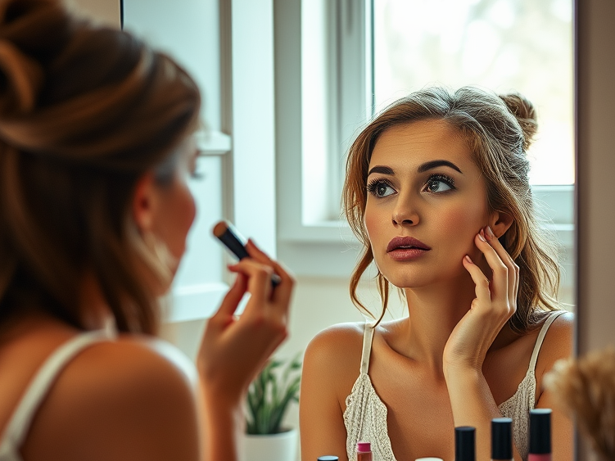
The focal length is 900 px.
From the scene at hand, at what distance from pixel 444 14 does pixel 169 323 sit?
0.67 meters

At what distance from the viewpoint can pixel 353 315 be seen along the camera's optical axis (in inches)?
53.3

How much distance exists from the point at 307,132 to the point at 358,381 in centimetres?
38

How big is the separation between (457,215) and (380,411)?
25 cm

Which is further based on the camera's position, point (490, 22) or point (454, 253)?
point (490, 22)

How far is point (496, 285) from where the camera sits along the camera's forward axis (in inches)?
41.3

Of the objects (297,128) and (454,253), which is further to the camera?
(297,128)

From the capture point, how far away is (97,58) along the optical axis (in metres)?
0.60

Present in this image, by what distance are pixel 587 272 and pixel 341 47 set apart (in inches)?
24.4

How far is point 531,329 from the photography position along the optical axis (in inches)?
42.5

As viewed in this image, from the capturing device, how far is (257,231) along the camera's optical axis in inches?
49.1

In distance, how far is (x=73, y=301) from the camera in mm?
606

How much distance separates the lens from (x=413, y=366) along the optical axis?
1.12 m

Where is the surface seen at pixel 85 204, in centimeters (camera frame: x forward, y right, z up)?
(60, -15, 2)

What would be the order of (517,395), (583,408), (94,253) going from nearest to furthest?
(94,253)
(583,408)
(517,395)

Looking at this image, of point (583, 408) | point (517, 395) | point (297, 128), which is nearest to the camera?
point (583, 408)

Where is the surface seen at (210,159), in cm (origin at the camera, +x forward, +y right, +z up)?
(120, -13, 9)

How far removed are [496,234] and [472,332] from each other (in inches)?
5.2

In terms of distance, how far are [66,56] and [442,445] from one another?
0.65 m

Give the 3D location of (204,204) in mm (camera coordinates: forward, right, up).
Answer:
(1201, -138, 35)

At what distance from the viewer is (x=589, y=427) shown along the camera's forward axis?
2.34 ft

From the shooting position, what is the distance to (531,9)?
1.35 metres

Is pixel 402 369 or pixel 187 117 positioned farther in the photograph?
pixel 402 369
